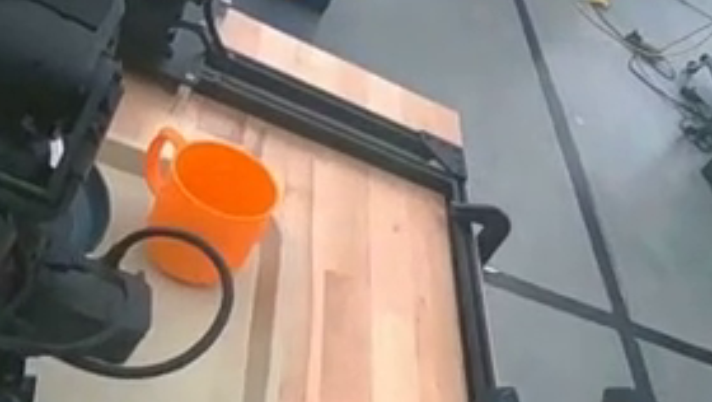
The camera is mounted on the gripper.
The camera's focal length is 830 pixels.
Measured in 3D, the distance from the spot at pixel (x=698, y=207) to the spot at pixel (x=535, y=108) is 0.92 m.
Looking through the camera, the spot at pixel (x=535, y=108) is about 3.57 m away.
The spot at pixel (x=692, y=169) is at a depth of 3.94 m.
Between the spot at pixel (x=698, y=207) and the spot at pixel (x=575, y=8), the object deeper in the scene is the spot at pixel (x=575, y=8).
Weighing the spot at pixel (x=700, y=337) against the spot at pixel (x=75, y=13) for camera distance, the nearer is the spot at pixel (x=75, y=13).
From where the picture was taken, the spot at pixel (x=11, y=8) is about 0.37 m away.
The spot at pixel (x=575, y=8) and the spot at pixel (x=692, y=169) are 1.29 m apart.
